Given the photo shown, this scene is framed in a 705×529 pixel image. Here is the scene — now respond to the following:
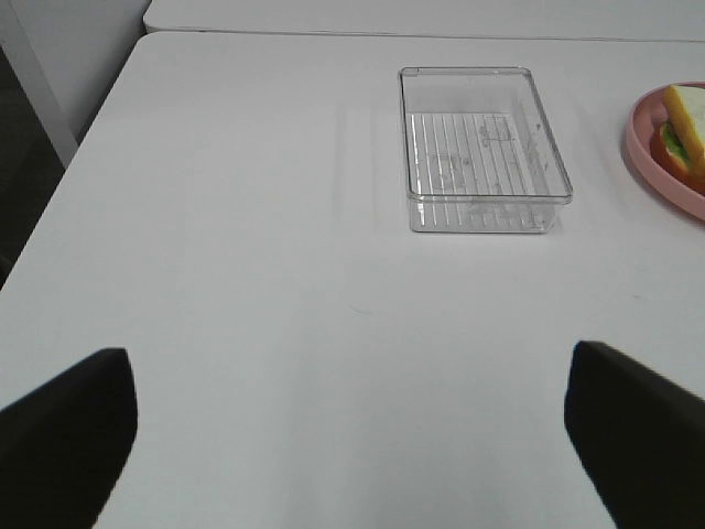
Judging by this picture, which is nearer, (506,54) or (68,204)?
(68,204)

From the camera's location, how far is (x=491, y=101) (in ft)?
1.924

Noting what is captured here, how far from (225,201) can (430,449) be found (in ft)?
0.924

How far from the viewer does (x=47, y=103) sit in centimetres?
55.3

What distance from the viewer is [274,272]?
0.449 meters

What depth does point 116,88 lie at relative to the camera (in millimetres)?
617

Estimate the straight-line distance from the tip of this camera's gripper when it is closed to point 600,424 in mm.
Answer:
51

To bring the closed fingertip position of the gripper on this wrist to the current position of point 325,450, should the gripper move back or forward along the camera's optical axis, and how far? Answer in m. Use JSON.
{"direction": "forward", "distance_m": 0.233}

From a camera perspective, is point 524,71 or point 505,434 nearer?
point 505,434

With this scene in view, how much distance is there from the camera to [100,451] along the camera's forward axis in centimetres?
10.5

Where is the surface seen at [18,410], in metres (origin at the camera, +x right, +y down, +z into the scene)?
(-0.054, 0.028, 0.089)

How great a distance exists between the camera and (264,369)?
1.281 ft

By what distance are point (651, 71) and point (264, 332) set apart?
553 mm

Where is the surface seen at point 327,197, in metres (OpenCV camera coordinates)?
(-0.021, -0.040, 0.507)

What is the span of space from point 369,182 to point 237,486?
290 millimetres

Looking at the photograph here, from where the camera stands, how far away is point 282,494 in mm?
335

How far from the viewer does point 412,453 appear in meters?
0.352

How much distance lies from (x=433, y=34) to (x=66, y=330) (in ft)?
1.777

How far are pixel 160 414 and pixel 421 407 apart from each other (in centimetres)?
17.6

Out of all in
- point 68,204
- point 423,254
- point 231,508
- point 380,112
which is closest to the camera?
point 231,508

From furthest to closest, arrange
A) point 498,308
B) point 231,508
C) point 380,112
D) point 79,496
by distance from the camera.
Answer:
point 380,112, point 498,308, point 231,508, point 79,496

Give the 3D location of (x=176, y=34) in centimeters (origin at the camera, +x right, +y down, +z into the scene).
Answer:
(-22.0, -26.1, 69.6)

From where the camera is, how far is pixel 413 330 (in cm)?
41.3

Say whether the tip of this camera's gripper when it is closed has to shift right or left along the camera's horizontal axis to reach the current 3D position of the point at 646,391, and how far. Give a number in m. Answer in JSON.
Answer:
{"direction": "right", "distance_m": 0.051}

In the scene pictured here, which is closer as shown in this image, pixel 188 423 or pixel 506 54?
pixel 188 423

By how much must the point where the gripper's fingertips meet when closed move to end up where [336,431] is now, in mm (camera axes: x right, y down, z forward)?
(-9, 95, 241)

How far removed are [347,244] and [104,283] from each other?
0.200m
